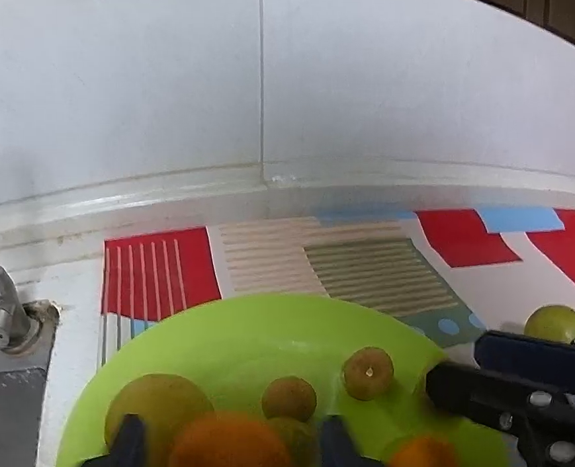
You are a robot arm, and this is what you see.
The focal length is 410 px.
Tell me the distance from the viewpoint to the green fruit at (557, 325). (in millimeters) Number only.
224
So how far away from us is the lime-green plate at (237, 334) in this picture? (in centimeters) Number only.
23.8
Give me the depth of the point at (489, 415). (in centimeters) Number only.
11.3
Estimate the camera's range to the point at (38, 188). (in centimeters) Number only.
30.6
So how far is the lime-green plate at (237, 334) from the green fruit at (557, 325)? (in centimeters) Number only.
21.3
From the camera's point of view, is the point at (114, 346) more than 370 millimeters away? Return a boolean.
false
